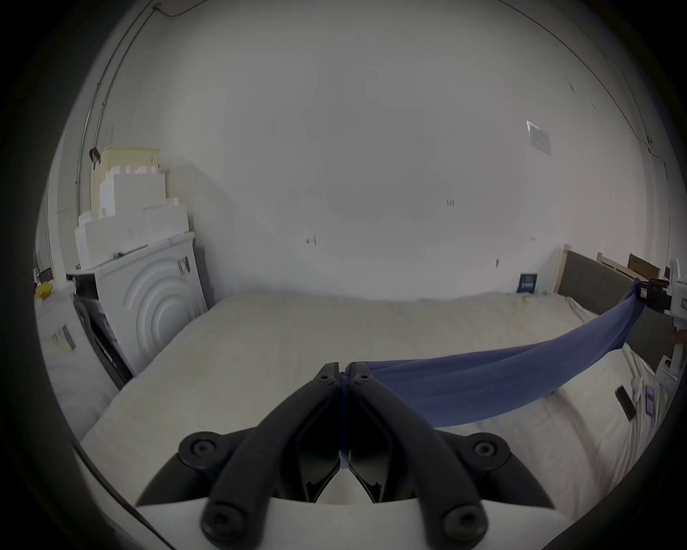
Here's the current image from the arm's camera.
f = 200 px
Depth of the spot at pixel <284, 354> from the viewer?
about 56.2 cm

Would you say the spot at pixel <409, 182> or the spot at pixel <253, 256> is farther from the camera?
the spot at pixel <253, 256>

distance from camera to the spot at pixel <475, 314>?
about 75.4 cm

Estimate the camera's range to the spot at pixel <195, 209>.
about 88.5 cm

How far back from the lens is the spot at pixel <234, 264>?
about 98.4 cm

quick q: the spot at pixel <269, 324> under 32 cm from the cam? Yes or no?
no

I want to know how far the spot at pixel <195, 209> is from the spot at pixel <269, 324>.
about 78.7 cm

